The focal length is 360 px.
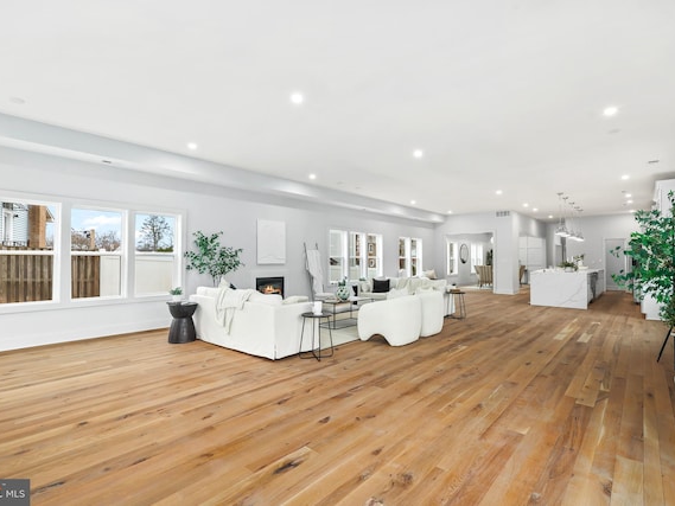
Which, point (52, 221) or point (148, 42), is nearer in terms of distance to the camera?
point (148, 42)

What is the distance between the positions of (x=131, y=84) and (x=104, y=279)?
361cm

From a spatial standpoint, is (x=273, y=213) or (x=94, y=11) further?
(x=273, y=213)

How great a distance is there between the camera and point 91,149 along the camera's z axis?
185 inches

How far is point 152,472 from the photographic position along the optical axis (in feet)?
6.72

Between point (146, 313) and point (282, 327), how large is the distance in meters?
2.98

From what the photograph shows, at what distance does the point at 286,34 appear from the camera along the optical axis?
2.60 metres

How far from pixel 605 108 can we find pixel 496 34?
6.99 ft

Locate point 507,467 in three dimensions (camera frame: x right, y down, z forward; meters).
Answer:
(1.00, 1.27, 2.14)

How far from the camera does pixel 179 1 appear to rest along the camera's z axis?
2249mm

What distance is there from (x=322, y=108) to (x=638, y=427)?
3909 mm

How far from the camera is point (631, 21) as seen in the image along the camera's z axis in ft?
8.18

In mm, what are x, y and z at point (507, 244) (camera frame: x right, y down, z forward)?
(5555, -273, 11855)

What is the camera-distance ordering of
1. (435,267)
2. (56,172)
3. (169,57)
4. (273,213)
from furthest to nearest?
(435,267), (273,213), (56,172), (169,57)

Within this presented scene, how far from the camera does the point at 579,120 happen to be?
4.21 metres

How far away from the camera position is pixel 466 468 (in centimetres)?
213

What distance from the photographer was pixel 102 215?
5587mm

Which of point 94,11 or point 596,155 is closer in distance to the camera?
point 94,11

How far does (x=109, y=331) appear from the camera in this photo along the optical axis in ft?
17.8

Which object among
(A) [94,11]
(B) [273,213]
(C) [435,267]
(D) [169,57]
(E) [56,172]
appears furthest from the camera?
(C) [435,267]

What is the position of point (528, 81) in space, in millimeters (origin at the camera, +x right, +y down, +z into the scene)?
(1746, -1576, 3314)

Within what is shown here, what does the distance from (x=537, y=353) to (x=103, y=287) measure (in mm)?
6550

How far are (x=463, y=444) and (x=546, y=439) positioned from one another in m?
0.61
